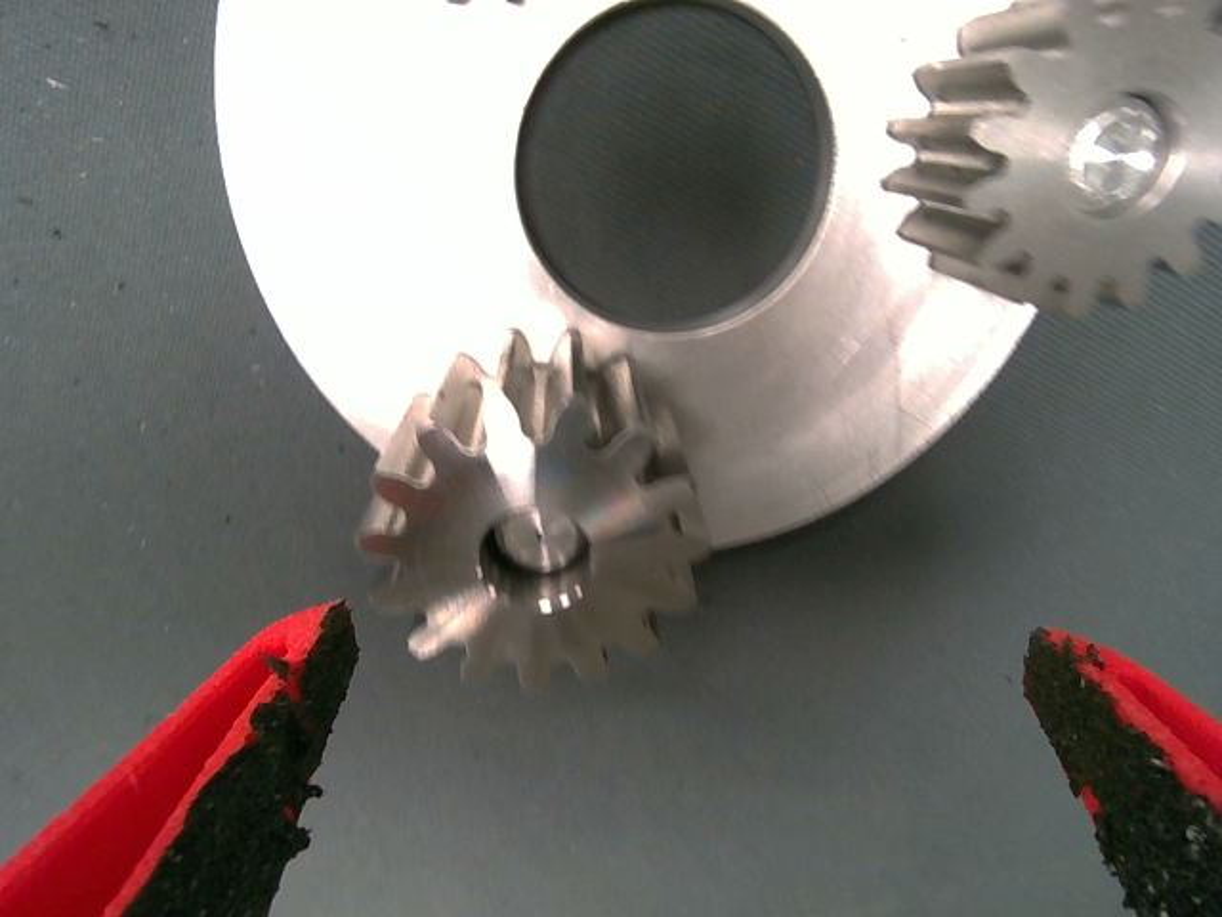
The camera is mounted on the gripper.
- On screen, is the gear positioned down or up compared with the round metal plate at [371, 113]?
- down
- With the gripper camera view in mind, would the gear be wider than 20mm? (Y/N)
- Y
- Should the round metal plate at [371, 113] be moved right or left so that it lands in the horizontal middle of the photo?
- right
